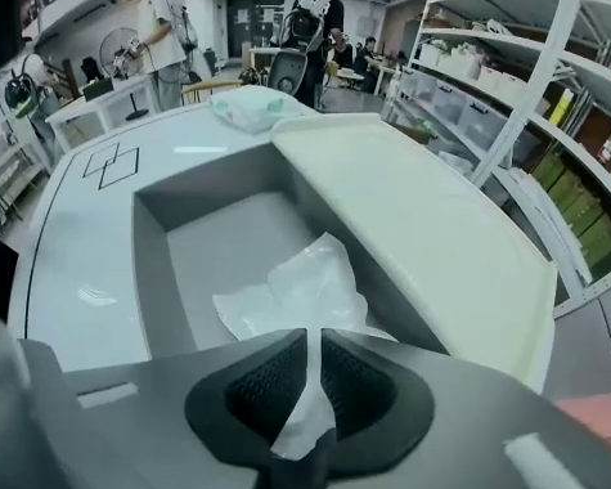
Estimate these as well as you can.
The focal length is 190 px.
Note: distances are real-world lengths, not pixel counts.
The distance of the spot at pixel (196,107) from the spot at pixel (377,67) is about 408.2 centimeters.
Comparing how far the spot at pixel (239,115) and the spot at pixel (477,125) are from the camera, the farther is the spot at pixel (477,125).
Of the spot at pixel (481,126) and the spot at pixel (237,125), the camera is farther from the spot at pixel (481,126).
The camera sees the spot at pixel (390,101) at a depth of 111.9 centimeters.
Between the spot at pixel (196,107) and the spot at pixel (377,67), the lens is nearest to the spot at pixel (196,107).
